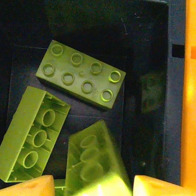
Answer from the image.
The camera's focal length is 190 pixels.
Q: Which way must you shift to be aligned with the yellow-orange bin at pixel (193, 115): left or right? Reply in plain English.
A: Measured against the claw, the yellow-orange bin at pixel (193, 115) lies right.
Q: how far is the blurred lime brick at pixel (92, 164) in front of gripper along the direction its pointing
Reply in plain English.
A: In the pointing direction, the distance still to close between the jaws and the blurred lime brick at pixel (92, 164) is 1.4 centimeters.
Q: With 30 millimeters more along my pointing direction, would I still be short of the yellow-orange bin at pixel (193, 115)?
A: nope
